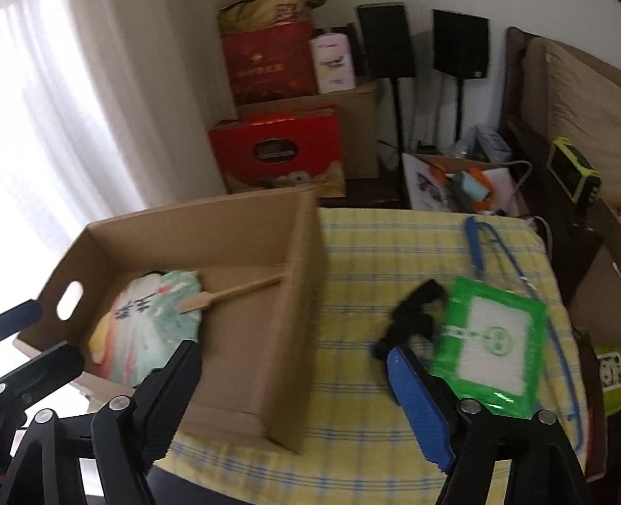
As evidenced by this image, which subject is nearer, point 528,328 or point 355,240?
point 528,328

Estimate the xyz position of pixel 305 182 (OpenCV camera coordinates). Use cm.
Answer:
(-1.2, -18.6, 76.3)

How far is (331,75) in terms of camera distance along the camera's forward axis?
670mm

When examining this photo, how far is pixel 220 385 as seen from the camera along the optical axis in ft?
0.902

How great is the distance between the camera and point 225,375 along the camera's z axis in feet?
0.931

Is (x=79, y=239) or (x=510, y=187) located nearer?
(x=79, y=239)

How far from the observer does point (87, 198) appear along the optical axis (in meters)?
0.402

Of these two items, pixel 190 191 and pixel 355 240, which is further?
pixel 190 191

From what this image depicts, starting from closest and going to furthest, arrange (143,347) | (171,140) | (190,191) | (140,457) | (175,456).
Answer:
(140,457), (175,456), (143,347), (171,140), (190,191)

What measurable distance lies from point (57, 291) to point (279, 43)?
2.344ft

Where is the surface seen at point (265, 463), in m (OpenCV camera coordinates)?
(-0.038, 0.190, 0.212)

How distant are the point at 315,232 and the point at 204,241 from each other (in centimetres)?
16.7

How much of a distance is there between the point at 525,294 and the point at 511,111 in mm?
914

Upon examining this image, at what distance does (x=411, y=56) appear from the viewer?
25.21 inches

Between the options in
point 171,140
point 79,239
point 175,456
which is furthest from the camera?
point 171,140

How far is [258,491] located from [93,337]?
327mm

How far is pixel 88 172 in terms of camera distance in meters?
0.367

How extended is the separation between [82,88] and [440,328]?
1.943ft

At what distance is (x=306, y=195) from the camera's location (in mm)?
297

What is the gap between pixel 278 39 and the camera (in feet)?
1.925

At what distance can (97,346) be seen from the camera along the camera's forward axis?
32.1 cm

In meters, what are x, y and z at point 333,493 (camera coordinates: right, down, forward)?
(0.023, 0.204, 0.186)

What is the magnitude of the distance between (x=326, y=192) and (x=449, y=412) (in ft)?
2.426
